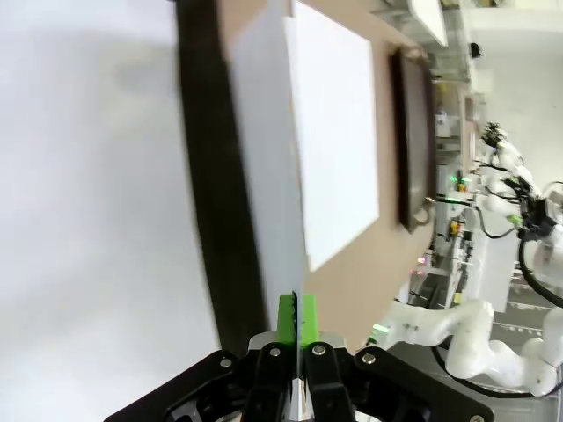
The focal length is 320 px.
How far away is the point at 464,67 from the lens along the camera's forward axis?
291.5 cm

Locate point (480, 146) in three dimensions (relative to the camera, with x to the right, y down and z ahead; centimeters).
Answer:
(198.4, -67.5, 266.6)

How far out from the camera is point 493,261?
6.930ft

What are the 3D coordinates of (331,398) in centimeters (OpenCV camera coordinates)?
(1.4, 5.2, 7.9)

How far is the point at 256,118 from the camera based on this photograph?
28.0 centimetres

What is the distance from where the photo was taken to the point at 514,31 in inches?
114.11

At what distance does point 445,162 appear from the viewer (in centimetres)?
207.4

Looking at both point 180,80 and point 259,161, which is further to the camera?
point 259,161

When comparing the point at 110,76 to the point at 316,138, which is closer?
the point at 110,76

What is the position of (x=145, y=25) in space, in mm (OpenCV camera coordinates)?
(-92, -129, 177)

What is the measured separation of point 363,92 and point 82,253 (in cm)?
43.2

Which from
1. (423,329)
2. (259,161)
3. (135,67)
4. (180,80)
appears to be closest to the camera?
(135,67)

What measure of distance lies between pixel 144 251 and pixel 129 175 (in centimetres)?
5.2

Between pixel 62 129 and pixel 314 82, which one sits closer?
pixel 62 129

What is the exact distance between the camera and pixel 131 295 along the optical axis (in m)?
0.195

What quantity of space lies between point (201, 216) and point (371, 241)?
1.196ft

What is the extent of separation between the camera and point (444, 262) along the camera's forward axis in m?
2.392

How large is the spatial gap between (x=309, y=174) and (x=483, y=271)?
246.7 cm

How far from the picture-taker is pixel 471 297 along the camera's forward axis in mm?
2222

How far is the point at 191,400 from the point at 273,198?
24.0cm

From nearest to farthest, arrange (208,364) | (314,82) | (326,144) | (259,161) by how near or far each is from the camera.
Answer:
1. (208,364)
2. (259,161)
3. (314,82)
4. (326,144)

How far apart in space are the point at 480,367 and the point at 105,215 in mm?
967

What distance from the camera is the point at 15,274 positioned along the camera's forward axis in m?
0.131
